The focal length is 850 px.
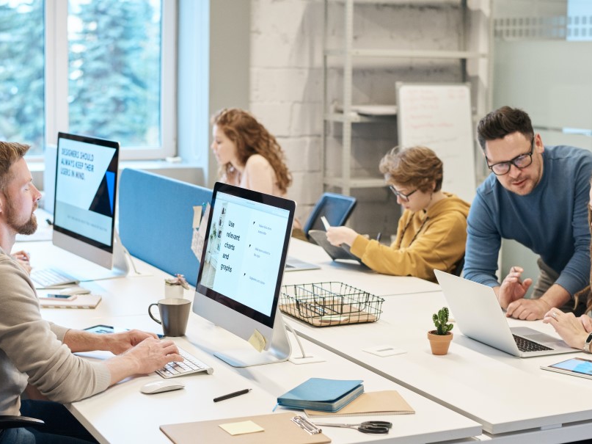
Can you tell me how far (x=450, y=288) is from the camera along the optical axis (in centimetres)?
213

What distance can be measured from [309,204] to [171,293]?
272cm

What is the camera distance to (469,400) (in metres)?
1.72

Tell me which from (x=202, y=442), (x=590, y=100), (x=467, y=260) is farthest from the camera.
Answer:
(x=590, y=100)

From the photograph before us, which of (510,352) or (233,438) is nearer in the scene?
(233,438)

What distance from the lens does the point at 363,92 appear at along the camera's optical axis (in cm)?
495

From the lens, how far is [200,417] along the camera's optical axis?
63.5 inches

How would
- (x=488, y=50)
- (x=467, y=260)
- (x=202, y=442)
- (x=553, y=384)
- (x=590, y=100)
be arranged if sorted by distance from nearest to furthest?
(x=202, y=442)
(x=553, y=384)
(x=467, y=260)
(x=590, y=100)
(x=488, y=50)

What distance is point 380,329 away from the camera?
2.26 metres

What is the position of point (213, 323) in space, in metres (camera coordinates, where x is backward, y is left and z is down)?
(-2.21, 0.22, 0.26)

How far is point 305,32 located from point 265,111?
1.66 ft

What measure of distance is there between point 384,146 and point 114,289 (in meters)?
2.66

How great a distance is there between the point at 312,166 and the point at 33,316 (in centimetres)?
334

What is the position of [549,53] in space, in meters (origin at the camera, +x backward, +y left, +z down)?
(-4.48, -1.34, -0.89)

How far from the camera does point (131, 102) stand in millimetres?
4954

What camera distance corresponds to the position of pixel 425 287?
2.83 meters

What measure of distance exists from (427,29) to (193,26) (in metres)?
1.42

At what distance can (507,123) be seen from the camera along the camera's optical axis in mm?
2576

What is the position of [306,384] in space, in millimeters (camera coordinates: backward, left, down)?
(-1763, -21, 337)

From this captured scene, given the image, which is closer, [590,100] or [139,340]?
[139,340]

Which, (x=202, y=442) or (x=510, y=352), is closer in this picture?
(x=202, y=442)

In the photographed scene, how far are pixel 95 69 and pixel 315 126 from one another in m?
1.29

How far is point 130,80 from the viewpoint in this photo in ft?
16.2
